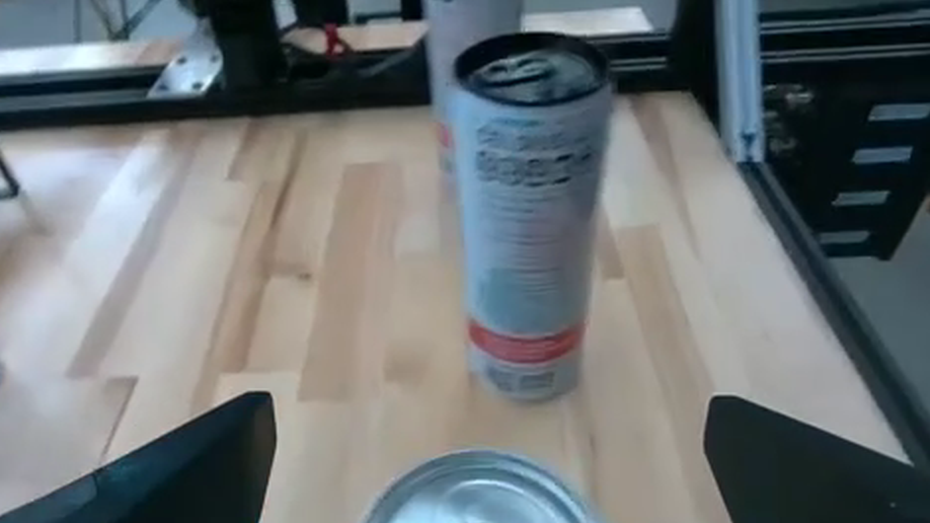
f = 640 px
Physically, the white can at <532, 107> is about 15.8 cm in length.
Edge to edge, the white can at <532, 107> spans 4.9 cm.
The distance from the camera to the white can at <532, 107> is 20.0 cm.
